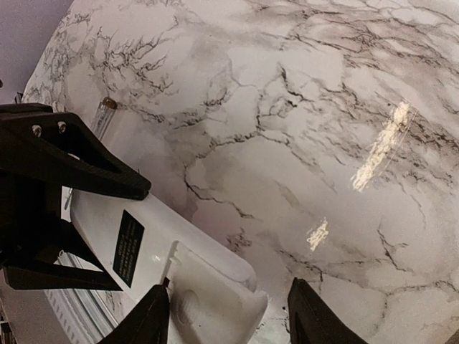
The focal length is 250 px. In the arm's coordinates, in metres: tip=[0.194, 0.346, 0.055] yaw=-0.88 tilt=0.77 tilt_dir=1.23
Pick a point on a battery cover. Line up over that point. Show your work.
Battery cover: pixel (216, 283)
Where the gripper would land: (229, 294)
Gap right in the image ~ 0.003 m
Gap up in the image ~ 0.009 m
Image right, in the arm's axes = (cos(yaw), sin(yaw)) = (cos(-0.88), sin(-0.88)) = (0.637, -0.771)
Image up, in the arm's axes = (-sin(yaw), cos(yaw)) = (0.771, 0.637)
Move = gap right * image right + gap up * image up = 0.003 * (0.637, -0.771) + 0.009 * (0.771, 0.637) = (0.009, 0.003) m
Goal = tip + move = (0.194, 0.346) + (0.009, 0.003) = (0.203, 0.349) m
Distance to move = sqrt(0.009**2 + 0.003**2) = 0.009 m
Lined up already (within 0.02 m)? 0.009 < 0.02, so yes
